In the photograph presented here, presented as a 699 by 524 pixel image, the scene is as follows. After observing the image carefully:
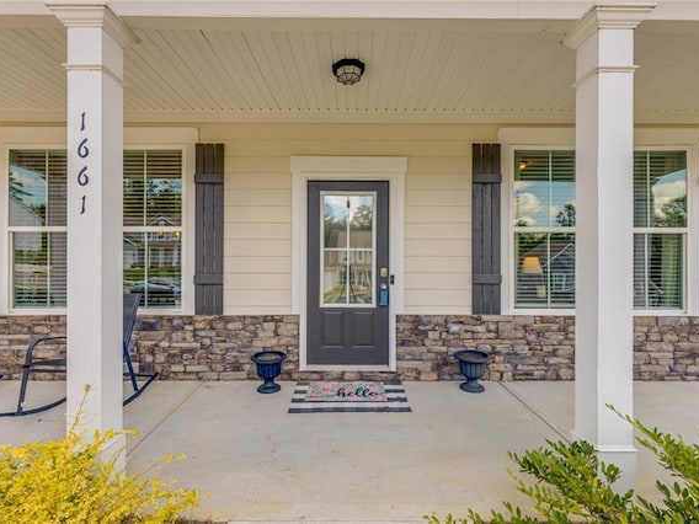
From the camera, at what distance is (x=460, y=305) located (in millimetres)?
3865

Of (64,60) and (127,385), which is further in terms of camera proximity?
(127,385)

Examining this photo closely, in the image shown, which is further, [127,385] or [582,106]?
[127,385]

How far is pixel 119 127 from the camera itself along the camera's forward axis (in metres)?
2.06

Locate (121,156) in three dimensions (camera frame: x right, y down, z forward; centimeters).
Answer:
(-123, -56, 207)

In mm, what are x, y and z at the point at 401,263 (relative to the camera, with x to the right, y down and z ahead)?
(522, 20, 3834)

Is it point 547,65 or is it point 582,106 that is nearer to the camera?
point 582,106

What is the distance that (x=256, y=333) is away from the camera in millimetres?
3822

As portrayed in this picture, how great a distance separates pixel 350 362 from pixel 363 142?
86.4 inches

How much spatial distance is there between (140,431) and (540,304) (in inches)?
145

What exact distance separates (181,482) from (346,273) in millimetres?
2272

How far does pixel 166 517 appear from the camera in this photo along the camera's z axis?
59.5 inches

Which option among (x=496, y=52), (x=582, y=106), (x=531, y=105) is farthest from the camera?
(x=531, y=105)

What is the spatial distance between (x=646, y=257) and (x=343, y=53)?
11.7 ft

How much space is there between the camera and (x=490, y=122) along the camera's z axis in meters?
3.81

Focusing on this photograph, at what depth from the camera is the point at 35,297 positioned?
381 cm

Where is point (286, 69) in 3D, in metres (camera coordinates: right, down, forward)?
(-0.48, -1.47, 2.95)

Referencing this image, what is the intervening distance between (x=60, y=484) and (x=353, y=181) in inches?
123

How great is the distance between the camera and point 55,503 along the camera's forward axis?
141 centimetres

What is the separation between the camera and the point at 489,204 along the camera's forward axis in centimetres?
383

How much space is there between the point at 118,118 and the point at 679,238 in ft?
16.2

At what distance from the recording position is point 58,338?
3.45m

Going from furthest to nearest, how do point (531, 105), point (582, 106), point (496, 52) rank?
point (531, 105) > point (496, 52) > point (582, 106)
